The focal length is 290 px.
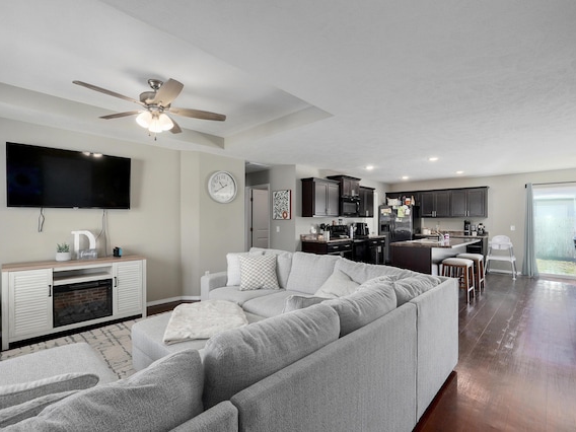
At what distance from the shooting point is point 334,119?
321 cm

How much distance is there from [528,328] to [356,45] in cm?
380

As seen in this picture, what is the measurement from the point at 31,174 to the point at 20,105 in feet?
2.65

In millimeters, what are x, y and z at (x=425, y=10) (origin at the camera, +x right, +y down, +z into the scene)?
(726, -1089, 1553)

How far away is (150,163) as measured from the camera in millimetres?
4341

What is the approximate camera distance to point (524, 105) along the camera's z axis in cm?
283

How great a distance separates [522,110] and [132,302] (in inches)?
194

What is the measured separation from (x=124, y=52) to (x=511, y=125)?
159 inches

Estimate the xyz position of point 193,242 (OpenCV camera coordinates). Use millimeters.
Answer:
(-1545, 435, 4670)

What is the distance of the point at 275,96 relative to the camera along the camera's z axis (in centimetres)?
310

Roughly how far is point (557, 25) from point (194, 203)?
435cm

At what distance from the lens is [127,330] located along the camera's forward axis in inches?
132

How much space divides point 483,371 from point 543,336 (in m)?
1.38

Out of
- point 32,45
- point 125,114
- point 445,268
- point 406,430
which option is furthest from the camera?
point 445,268

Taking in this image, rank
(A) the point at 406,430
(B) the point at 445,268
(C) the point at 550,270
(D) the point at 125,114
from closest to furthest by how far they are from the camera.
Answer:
(A) the point at 406,430 < (D) the point at 125,114 < (B) the point at 445,268 < (C) the point at 550,270

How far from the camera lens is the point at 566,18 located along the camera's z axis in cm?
163

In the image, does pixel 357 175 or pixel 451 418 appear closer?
pixel 451 418

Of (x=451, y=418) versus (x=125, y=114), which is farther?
(x=125, y=114)

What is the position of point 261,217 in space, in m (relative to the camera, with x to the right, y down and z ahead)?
(-0.71, 0.04, 7.53)

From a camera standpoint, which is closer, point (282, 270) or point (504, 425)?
point (504, 425)

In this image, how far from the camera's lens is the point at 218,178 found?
16.2 ft

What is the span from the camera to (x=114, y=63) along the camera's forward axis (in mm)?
2397

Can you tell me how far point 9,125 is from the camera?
319cm
